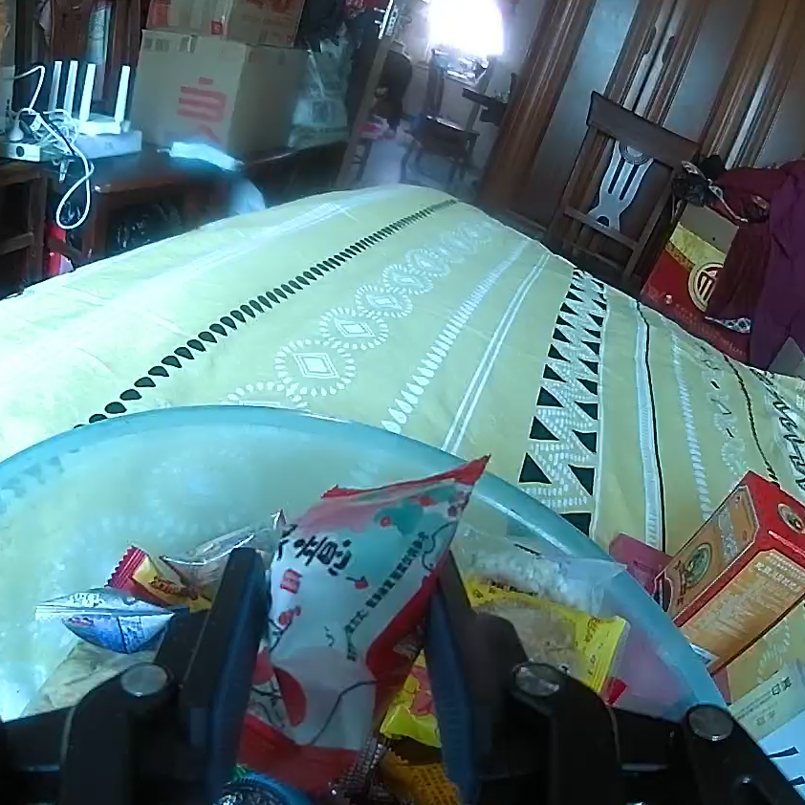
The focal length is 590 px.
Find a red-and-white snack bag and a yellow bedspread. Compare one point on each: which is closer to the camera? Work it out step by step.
Red-and-white snack bag: at (354, 573), depth ≈ 9.9 cm
Yellow bedspread: at (397, 310), depth ≈ 67.0 cm
Comparison: 9.9 < 67.0
Answer: red-and-white snack bag
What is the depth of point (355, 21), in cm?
179.6
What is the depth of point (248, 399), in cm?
46.5
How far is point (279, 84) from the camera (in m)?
1.457
